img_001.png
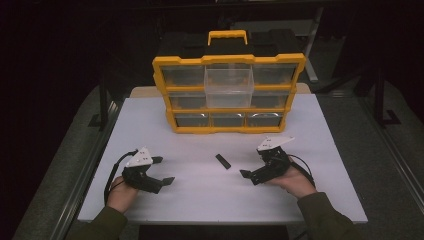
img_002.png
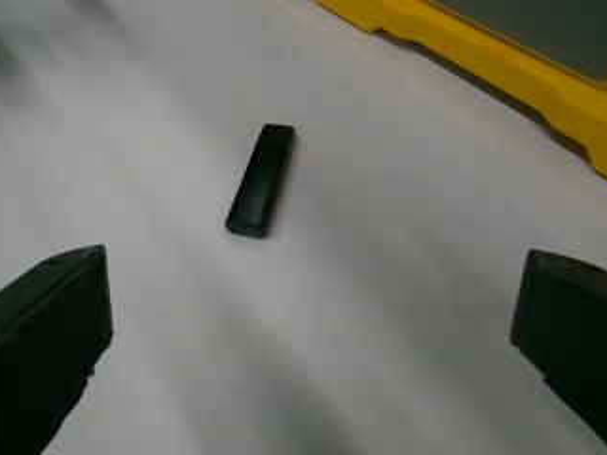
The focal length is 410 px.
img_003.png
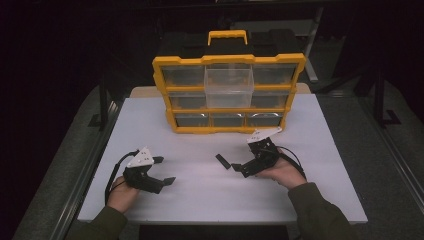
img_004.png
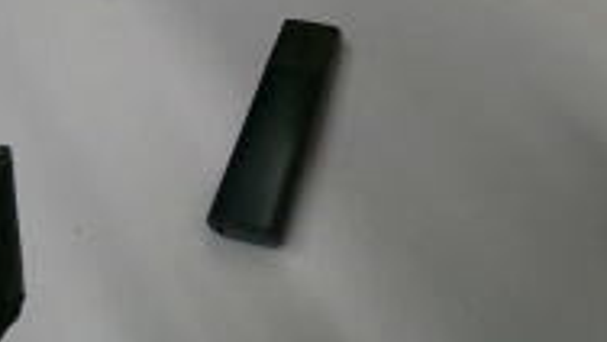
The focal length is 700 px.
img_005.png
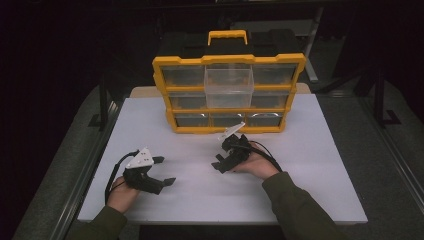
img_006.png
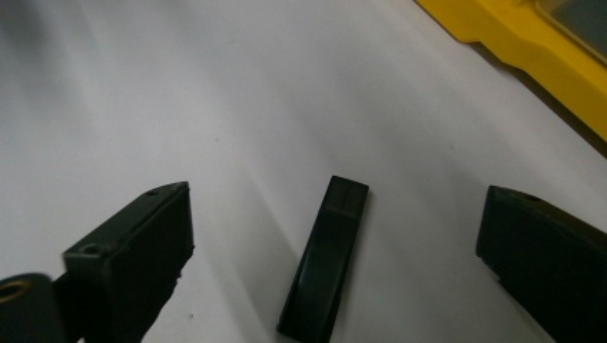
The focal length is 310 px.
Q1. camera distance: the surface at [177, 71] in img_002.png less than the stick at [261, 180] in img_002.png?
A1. no

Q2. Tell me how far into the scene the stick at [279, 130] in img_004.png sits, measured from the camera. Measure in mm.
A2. 169 millimetres

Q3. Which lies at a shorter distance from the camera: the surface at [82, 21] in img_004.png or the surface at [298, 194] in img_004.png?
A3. the surface at [298, 194] in img_004.png

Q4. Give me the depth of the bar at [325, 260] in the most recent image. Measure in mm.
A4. 112 millimetres

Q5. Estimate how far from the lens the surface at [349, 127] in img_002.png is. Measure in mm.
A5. 210 millimetres

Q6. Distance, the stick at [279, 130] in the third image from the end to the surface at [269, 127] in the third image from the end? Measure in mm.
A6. 3 millimetres

